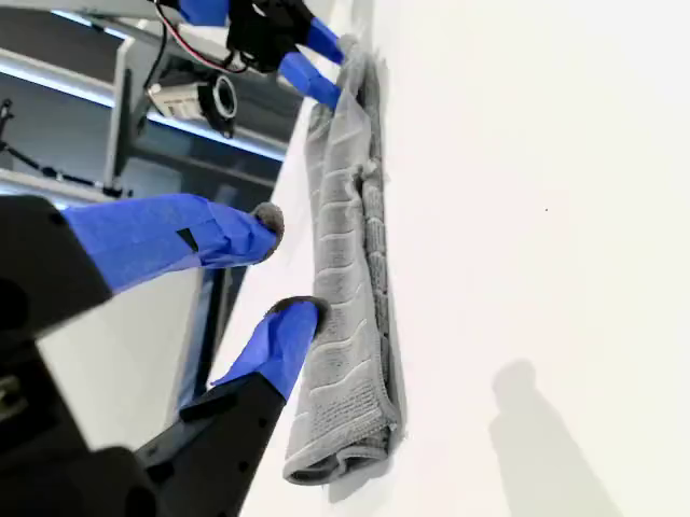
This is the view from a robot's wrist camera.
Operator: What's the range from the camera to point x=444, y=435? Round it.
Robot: approximately 19 cm
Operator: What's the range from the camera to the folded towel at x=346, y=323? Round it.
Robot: approximately 27 cm
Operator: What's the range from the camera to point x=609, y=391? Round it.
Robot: approximately 13 cm
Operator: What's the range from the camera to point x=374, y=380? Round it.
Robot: approximately 23 cm
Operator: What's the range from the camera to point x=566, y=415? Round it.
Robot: approximately 14 cm
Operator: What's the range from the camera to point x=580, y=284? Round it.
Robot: approximately 15 cm
